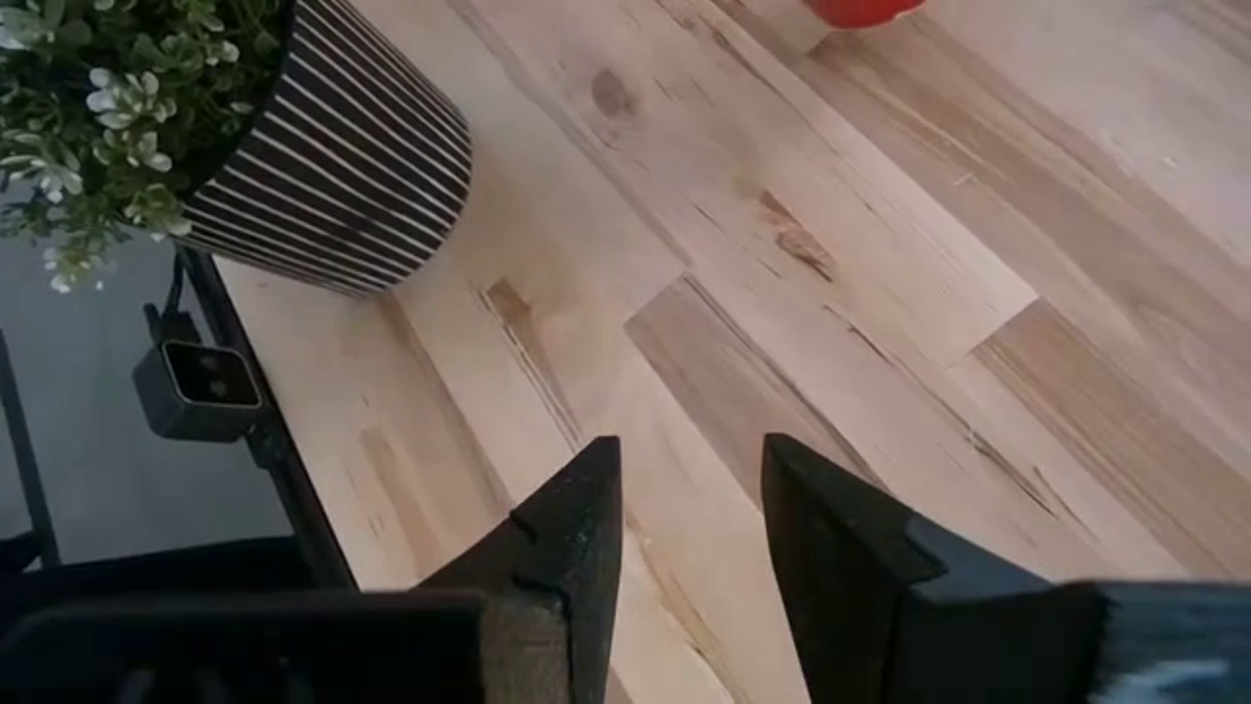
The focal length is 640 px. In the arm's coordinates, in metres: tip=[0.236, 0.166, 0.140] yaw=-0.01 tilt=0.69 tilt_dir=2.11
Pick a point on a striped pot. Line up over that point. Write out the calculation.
Striped pot: pixel (327, 206)
Going straight down, the gripper lands at: (819, 478)
Gap right in the image: about -0.186 m
Gap up in the image: about 0.114 m
Image right, in the arm's axes = (cos(yaw), sin(yaw)) = (cos(-0.01), sin(-0.01)) = (1.000, -0.010)
Image up, in the arm's axes = (-sin(yaw), cos(yaw)) = (0.010, 1.000)
Move = gap right * image right + gap up * image up = -0.186 * (1.000, -0.010) + 0.114 * (0.010, 1.000) = (-0.185, 0.116) m
Target = tip + move = (0.236, 0.166) + (-0.185, 0.116) = (0.051, 0.282) m
Distance to move = sqrt((-0.185)^2 + 0.116^2) = 0.218 m
Lined up before the move (within 0.02 m)? 0.218 >= 0.02, so no
